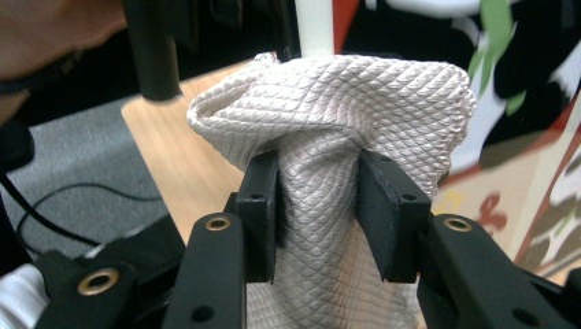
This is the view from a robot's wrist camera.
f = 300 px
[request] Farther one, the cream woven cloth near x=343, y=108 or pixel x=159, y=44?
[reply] I'd go with pixel x=159, y=44.
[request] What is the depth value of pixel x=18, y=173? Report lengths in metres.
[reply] Pixel x=18, y=173 sits about 1.204 metres away.
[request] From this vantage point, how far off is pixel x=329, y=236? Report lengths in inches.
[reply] Pixel x=329, y=236 sits about 3.4 inches away.
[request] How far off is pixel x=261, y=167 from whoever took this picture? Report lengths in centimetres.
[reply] It's 8.7 centimetres away.
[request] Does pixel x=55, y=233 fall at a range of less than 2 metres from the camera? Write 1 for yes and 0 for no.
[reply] 1
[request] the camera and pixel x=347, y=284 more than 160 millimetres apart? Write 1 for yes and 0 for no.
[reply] 0
